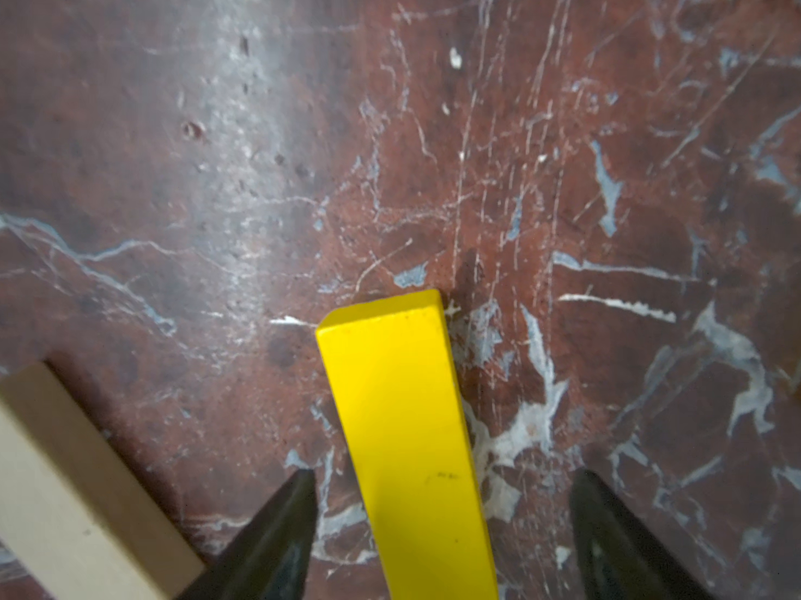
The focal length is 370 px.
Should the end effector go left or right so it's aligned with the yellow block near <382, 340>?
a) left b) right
a) left
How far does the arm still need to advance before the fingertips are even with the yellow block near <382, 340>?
0.007 metres
